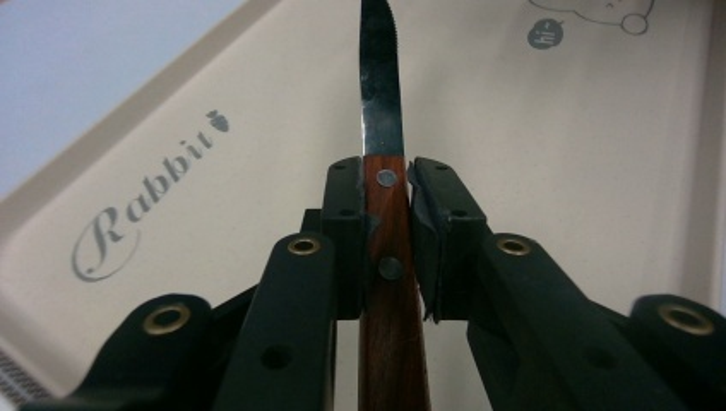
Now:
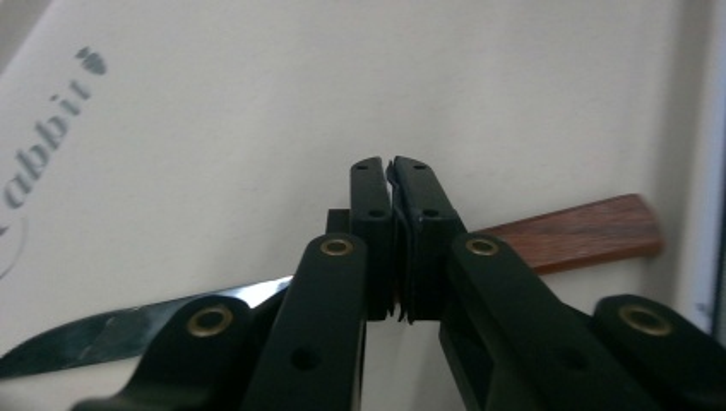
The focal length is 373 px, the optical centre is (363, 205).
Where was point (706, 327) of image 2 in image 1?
out of view
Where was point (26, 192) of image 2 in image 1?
[145, 211]
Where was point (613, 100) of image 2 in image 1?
[642, 217]
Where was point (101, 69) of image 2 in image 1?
[225, 128]
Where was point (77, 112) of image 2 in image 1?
[199, 156]
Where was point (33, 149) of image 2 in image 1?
[158, 178]
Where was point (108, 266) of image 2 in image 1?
[203, 281]
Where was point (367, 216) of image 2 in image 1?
on the gripper
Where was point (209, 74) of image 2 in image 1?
[312, 145]
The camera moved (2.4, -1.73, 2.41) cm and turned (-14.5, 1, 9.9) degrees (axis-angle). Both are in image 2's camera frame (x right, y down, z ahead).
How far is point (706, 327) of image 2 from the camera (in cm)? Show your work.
In image 1: out of view, so can't triangulate
Depth by eye ~ 9.8 cm
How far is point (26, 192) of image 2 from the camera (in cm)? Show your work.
In image 1: (145, 211)
Lens distortion: small
Without the rotation = (145, 211) rotated by (14.5, -1, -9.9) degrees = (129, 155)
Disparity in x = 129 - 26 = 103 px
Pixels from centre = 129 - 363 = -234 px
Depth = (focal length * move right - pixels from centre * move ahead) / disparity = (373 * 2.4 - (-234) * 2.41) / 103 = (895.2 - (-563.94)) / 103 = 1459.14 / 103 = 14.2 cm
